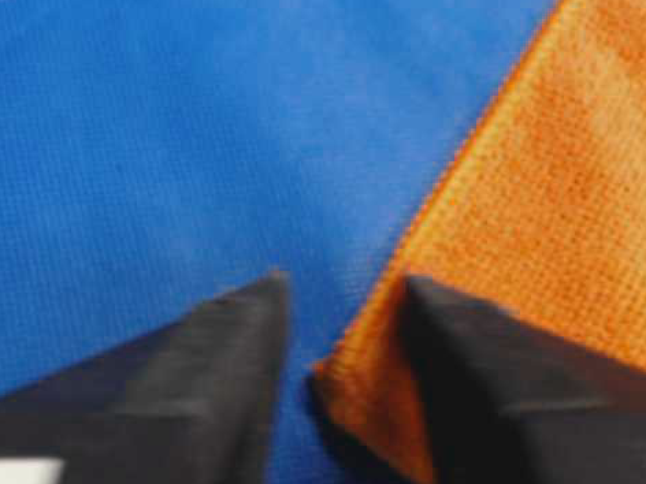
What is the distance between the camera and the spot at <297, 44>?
0.182 m
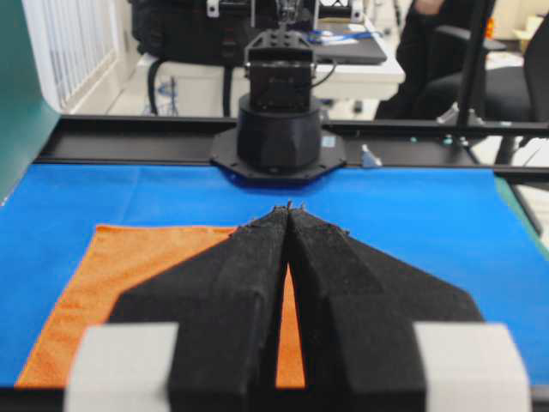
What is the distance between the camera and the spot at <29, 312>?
0.549 m
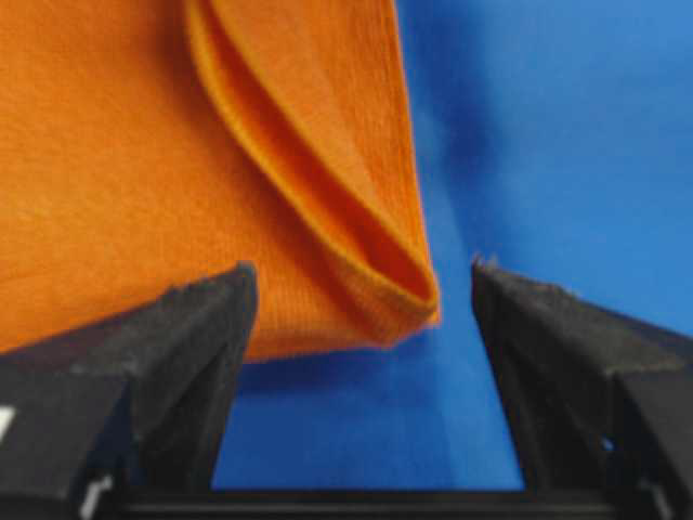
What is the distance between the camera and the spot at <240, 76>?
0.208 m
